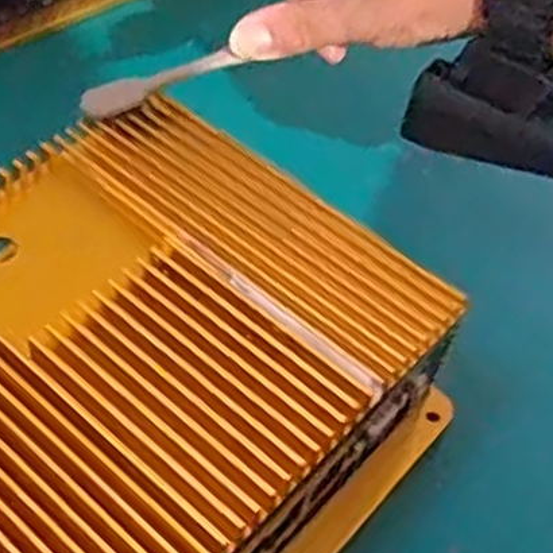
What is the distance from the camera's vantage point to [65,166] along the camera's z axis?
0.341 meters

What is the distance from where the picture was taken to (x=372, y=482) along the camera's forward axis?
34.4cm

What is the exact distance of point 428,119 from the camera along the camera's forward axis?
35.7cm

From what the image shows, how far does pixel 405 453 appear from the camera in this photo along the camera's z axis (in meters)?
0.350

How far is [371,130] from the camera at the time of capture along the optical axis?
0.460 m

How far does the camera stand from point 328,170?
46.7 centimetres
